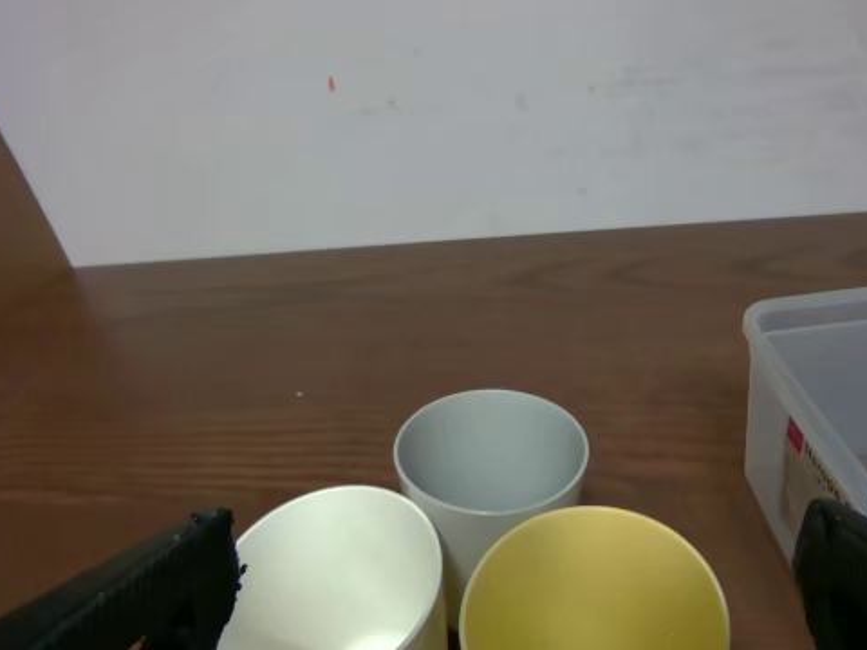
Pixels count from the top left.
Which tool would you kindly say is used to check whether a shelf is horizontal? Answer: a spirit level
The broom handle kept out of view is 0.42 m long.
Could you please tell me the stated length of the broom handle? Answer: The broom handle is 0.42 m long.
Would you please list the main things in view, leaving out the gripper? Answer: three cups, a plastic container, a brown wooden surface, a white wall
What's the approach-axis offset to the cups located at [490, 459] from the fingertips? Use cm. Round it. Answer: 15 cm.
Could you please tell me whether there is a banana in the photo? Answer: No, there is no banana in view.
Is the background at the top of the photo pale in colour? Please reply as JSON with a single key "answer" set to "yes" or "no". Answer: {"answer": "yes"}
